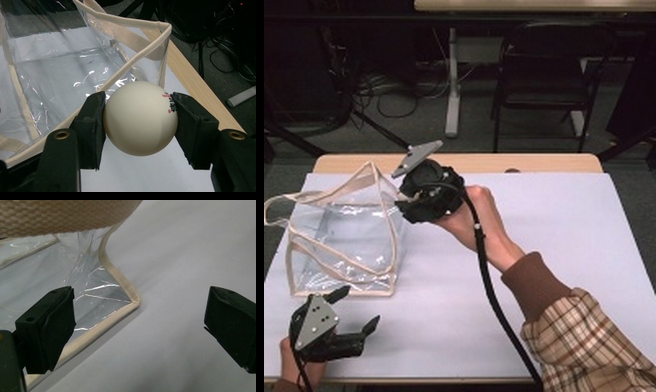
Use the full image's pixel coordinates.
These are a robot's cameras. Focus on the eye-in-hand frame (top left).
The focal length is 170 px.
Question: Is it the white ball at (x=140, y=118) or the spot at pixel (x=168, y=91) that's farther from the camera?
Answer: spot at pixel (x=168, y=91)

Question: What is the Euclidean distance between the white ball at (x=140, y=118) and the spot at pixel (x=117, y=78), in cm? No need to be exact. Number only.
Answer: 10

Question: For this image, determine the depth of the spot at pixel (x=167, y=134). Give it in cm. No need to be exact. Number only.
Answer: 8

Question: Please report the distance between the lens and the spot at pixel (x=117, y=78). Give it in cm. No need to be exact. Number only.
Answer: 17

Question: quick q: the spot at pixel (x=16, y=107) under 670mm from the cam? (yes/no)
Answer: yes

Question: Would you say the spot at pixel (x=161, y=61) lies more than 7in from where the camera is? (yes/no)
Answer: yes

